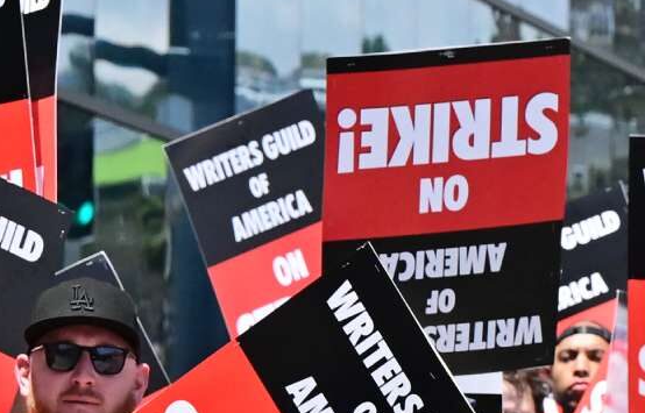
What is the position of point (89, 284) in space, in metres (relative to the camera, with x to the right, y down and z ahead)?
(-0.55, 0.19, 11.00)

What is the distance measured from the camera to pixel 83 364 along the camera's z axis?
1090 centimetres

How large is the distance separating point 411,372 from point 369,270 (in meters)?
0.24

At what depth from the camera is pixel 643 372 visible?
13369mm

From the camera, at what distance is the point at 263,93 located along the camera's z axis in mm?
33830

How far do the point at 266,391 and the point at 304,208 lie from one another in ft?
27.2

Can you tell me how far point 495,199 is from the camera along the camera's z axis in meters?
12.3

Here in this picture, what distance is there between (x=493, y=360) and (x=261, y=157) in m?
6.24

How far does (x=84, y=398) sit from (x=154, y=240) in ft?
68.1

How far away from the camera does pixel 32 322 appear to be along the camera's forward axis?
436 inches

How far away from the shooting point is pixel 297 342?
10.0 meters

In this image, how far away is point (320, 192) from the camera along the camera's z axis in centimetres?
1868

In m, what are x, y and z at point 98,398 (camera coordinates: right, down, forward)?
(-0.52, 0.45, 10.85)

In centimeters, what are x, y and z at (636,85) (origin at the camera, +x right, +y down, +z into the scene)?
(326, -126, 4819)

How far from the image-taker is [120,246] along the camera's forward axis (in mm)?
31208

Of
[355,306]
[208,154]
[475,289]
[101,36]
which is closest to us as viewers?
[355,306]

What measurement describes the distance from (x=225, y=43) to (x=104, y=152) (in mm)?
2135

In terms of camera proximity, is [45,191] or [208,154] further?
[208,154]

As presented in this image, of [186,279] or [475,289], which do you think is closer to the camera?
[475,289]

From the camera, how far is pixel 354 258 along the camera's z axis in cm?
993

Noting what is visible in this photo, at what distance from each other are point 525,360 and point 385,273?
231cm

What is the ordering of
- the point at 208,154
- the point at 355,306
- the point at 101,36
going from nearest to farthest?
1. the point at 355,306
2. the point at 208,154
3. the point at 101,36

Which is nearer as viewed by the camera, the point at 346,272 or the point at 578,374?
the point at 346,272
